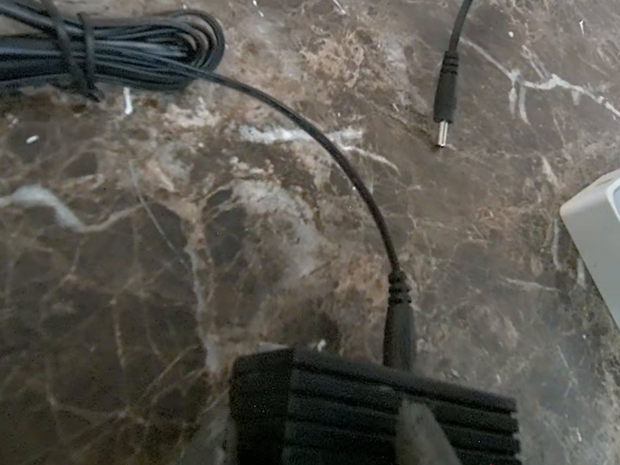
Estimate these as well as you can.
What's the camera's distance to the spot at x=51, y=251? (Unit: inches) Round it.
4 inches
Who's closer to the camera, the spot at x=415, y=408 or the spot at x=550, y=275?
the spot at x=415, y=408
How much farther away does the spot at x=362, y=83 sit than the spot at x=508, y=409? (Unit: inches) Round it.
2 inches
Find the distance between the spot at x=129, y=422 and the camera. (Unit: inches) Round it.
4 inches
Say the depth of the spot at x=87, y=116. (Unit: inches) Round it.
4 inches
